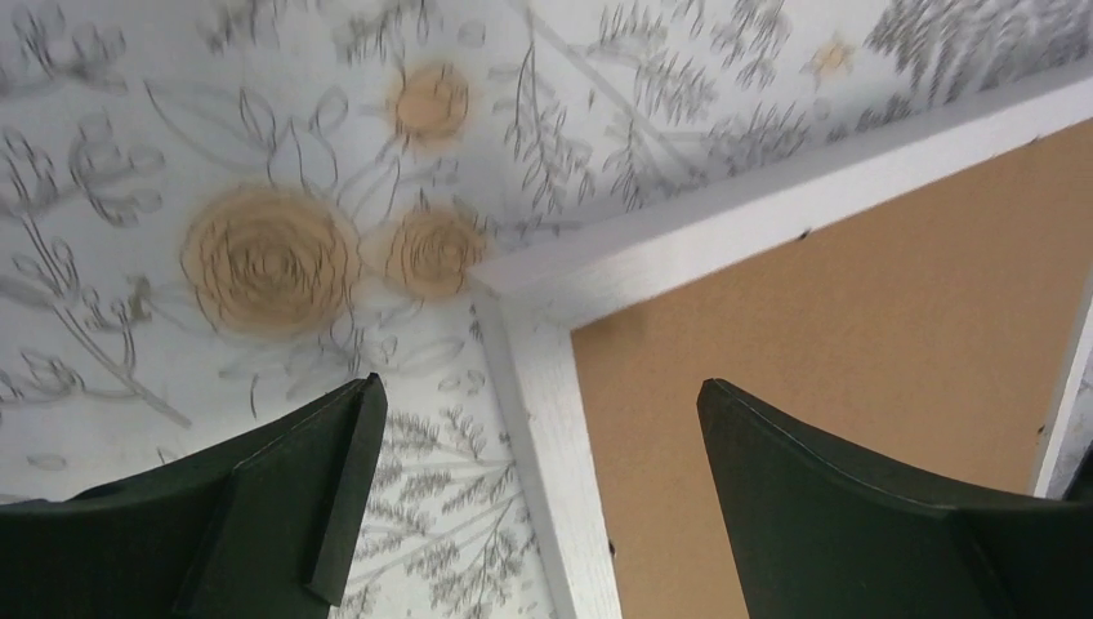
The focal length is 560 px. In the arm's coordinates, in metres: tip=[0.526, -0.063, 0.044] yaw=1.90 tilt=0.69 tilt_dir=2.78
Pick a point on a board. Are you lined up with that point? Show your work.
Board: pixel (851, 335)
Spot straight below the gripper: (531, 376)
Error right in the picture: about 0.144 m
Error up in the picture: about -0.017 m (measured parallel to the ground, though from here the point appears above the landing spot)
Picture right, in the arm's axes = (cos(yaw), sin(yaw)) = (cos(1.90), sin(1.90)) = (-0.323, 0.946)
Picture up, in the arm's axes = (-sin(yaw), cos(yaw)) = (-0.946, -0.323)
Move = error right * picture right + error up * picture up = 0.144 * (-0.323, 0.946) + (-0.017) * (-0.946, -0.323) = (-0.030, 0.142) m
Goal = tip + move = (0.526, -0.063) + (-0.030, 0.142) = (0.496, 0.079) m
Length of the move = sqrt((-0.030)^2 + 0.142^2) = 0.145 m
Lined up (within 0.02 m)? 0.145 >= 0.02, so no
